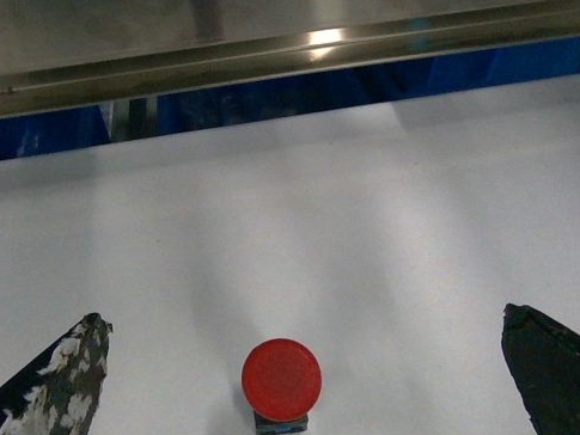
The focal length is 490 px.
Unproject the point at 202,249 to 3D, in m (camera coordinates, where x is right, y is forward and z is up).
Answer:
(-0.064, 0.351, -0.023)

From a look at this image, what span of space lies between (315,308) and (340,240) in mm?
58

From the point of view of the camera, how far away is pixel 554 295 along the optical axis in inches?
13.13

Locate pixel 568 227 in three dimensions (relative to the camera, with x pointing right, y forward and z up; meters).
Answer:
(0.206, 0.365, -0.008)

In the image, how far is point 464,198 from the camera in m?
0.378

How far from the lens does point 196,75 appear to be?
0.336 meters

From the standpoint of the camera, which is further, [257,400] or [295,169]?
[295,169]

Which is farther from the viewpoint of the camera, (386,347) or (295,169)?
(295,169)

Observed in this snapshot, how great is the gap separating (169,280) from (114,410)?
0.299 ft

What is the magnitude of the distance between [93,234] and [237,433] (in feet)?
0.594

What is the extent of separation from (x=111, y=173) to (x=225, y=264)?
0.430 feet

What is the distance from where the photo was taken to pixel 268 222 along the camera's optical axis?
36.4 cm

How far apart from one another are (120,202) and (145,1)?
6.24 inches

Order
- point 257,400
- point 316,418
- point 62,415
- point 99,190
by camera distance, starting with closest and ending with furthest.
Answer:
1. point 62,415
2. point 257,400
3. point 316,418
4. point 99,190

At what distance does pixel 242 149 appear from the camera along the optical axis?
40.5 cm

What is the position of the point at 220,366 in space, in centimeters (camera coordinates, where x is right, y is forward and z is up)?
(-4.4, 30.2, -9.4)

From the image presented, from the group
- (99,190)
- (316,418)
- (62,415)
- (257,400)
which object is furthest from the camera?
(99,190)

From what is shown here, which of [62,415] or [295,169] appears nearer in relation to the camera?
[62,415]

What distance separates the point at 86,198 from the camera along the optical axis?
1.233ft

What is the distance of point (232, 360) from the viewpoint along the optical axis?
0.304m

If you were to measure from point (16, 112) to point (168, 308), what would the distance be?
0.169m

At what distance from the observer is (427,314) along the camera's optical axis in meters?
0.324

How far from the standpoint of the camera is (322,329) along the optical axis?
0.317 meters
